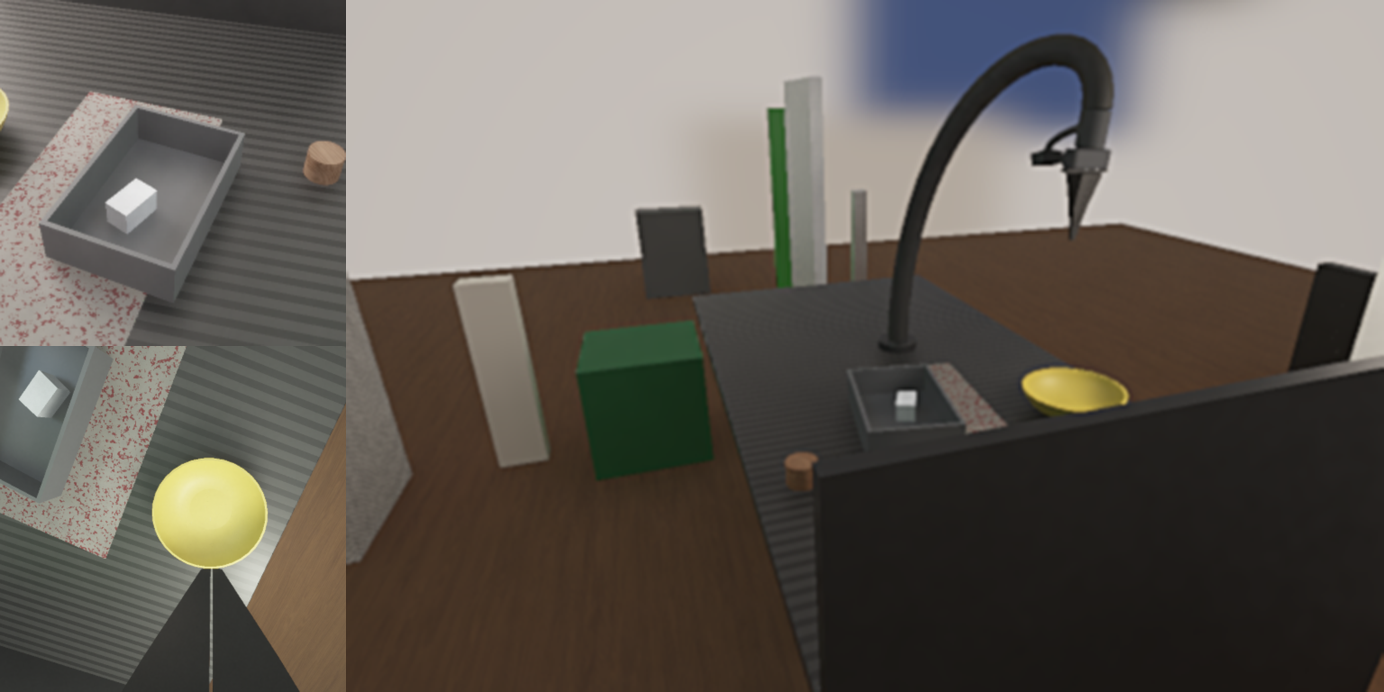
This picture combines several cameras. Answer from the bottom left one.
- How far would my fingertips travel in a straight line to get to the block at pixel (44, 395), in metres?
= 0.397
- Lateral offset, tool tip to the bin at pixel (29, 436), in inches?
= 11.9 to the left
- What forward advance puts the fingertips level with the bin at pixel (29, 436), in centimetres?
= 32.3
